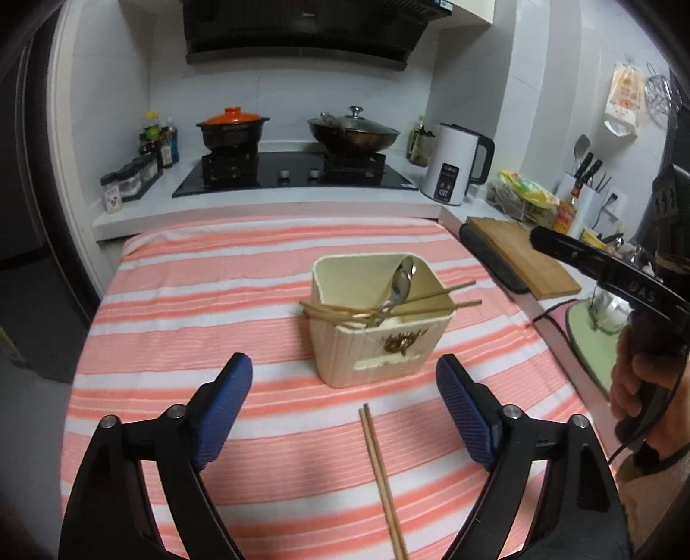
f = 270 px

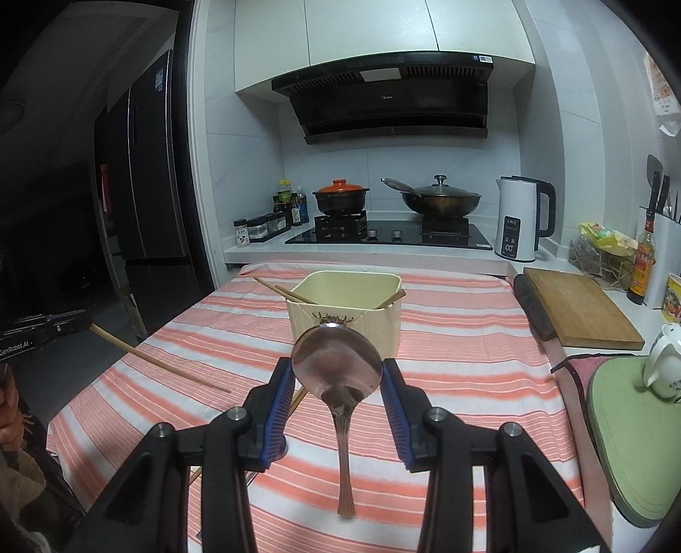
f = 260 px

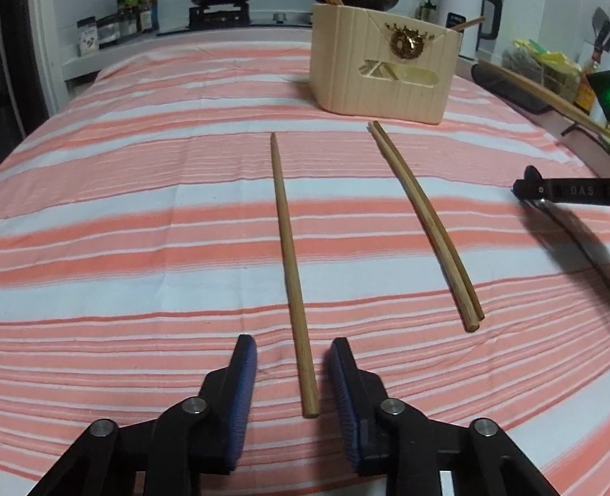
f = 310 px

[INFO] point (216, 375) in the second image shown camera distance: 0.410m
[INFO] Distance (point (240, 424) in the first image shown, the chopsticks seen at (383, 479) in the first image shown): 0.182m
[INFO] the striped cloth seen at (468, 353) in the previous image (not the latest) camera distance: 0.396m
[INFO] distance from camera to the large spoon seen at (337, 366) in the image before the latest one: 0.110m
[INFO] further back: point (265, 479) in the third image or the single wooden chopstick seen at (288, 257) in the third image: the single wooden chopstick seen at (288, 257) in the third image
